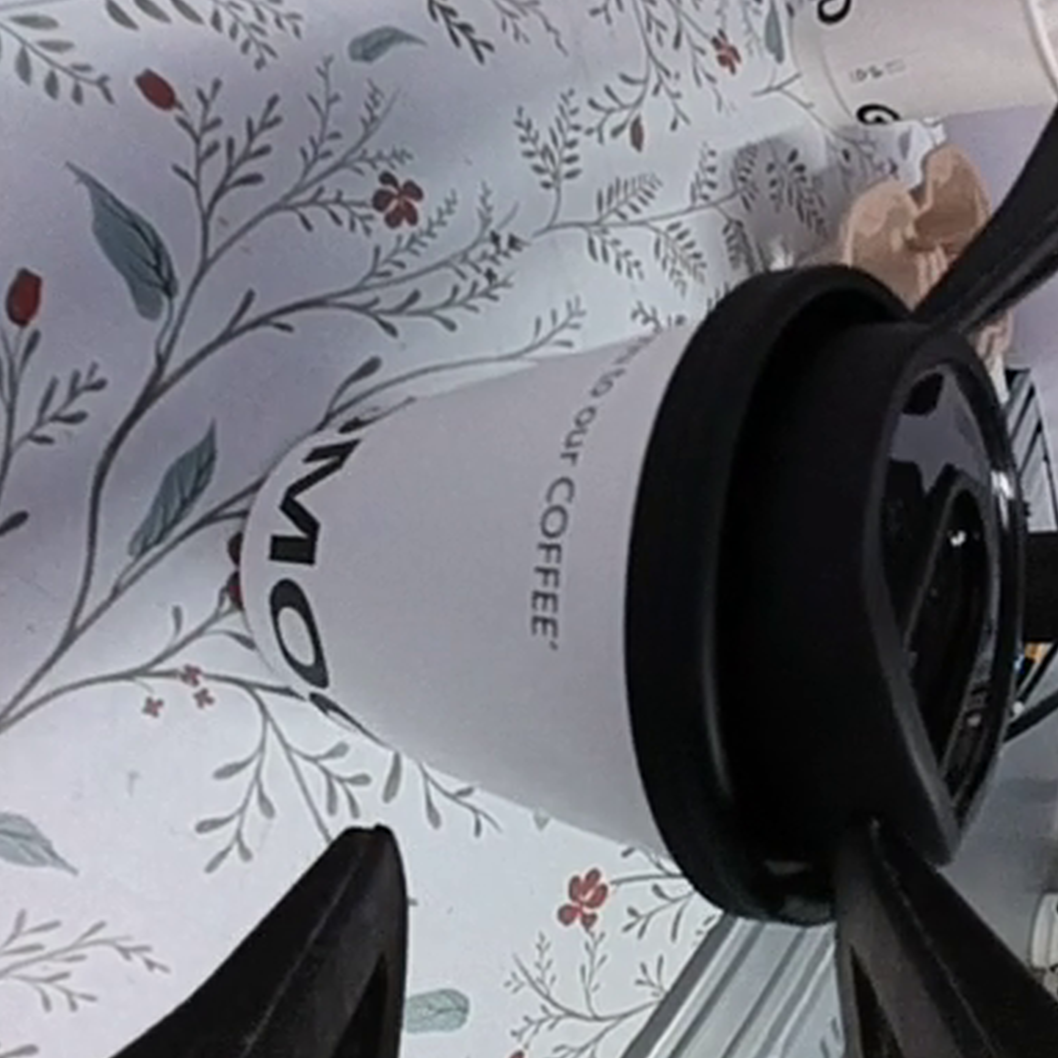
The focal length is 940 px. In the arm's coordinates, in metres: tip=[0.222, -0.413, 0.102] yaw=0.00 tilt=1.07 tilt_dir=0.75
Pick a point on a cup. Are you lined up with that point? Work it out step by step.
Cup: at (459, 575)
Going straight down, the gripper lands at: (622, 872)
Gap right in the image ~ -0.001 m
Gap up in the image ~ 0.033 m
Image right, in the arm's axes = (cos(yaw), sin(yaw)) = (cos(0.00), sin(0.00)) = (1.000, 0.000)
Image up, in the arm's axes = (-sin(yaw), cos(yaw)) = (0.000, 1.000)
Move = gap right * image right + gap up * image up = -0.001 * (1.000, 0.000) + 0.033 * (0.000, 1.000) = (-0.001, 0.033) m
Target = tip + move = (0.222, -0.413) + (-0.001, 0.033) = (0.221, -0.380) m
Distance to move = sqrt((-0.001)**2 + 0.033**2) = 0.033 m
Lined up (within 0.02 m)? 0.033 >= 0.02, so no
